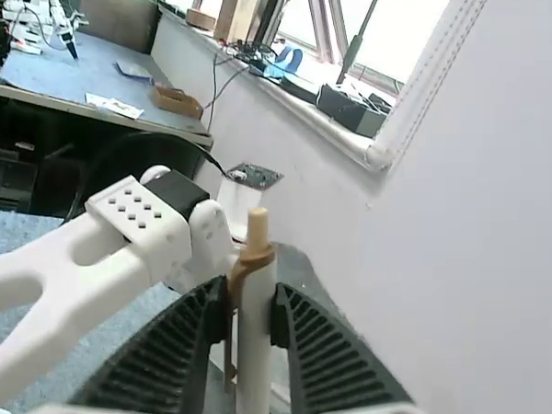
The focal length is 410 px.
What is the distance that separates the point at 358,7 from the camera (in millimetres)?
1320

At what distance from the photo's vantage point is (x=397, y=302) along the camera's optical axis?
65.8 cm

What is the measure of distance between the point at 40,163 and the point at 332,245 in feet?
3.77

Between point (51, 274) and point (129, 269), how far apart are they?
0.115 ft

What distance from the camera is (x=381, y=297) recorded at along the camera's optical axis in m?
0.69

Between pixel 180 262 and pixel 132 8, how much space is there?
2.16m

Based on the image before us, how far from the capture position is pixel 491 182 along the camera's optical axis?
0.56m

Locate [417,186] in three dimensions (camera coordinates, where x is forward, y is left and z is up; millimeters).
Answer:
(663, -226, 33)

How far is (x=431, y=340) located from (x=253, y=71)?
786 millimetres

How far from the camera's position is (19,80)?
3.573 ft

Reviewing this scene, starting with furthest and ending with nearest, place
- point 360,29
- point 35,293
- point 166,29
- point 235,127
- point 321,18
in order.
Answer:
point 166,29 → point 321,18 → point 235,127 → point 360,29 → point 35,293

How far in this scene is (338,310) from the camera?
748 millimetres

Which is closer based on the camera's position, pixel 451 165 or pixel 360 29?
pixel 451 165

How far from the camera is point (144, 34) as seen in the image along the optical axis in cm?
210.8

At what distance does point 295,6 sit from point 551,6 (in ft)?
3.83

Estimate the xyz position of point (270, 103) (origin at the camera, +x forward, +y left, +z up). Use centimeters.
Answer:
(107.9, 1.3, 26.9)

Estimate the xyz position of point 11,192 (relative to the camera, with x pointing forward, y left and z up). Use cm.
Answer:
(146.5, 92.6, 5.0)

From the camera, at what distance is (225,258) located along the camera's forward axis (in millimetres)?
257

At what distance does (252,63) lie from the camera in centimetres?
111.2

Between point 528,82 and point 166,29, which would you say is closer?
point 528,82

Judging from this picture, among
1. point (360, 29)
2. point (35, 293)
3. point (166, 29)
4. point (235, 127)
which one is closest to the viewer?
point (35, 293)

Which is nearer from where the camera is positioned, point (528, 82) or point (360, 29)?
point (528, 82)

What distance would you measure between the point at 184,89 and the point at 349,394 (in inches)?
65.88
